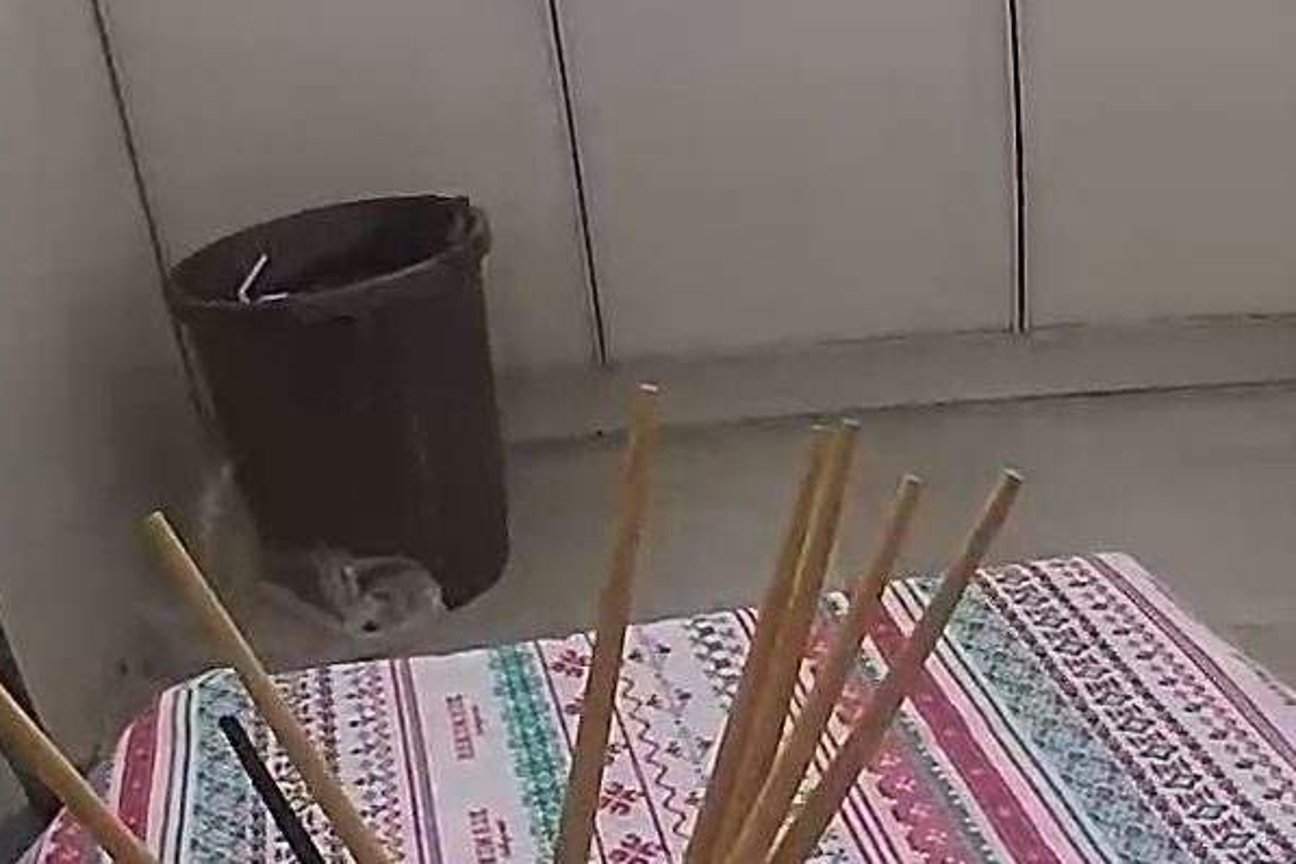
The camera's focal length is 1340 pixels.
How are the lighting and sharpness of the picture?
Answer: The lighting is dim and greyish, and the picture is rather soft with smeared fine detail.
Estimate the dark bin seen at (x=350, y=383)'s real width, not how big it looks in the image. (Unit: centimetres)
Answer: 22.0 centimeters
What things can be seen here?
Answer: There are tan sticks, a black stick, a patterned cloth, a dark bin, crumpled see-through material and pale wall panels.
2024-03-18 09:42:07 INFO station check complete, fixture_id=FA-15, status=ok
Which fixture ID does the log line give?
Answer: FA-15
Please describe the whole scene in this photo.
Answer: Several thin tan sticks and one black one rise in front of a surface covered with a colourful patterned cloth. Behind it, a dark open-topped bin stands on the floor near a corner, with some crumpled, see-through material at its base. The walls are plain pale panels with dark vertical seams.
